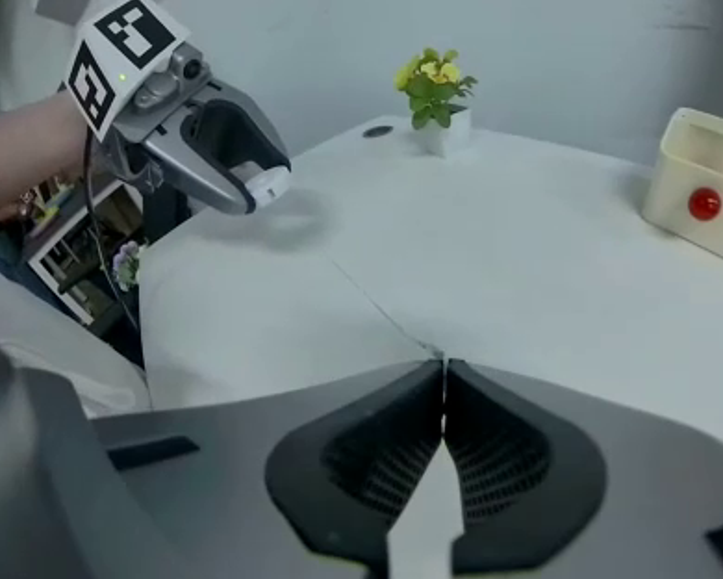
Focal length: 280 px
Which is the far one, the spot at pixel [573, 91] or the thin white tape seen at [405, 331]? The spot at pixel [573, 91]
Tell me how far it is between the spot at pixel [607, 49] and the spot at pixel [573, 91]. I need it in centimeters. 13.3 centimeters
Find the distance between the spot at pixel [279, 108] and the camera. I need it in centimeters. 81.9 centimeters
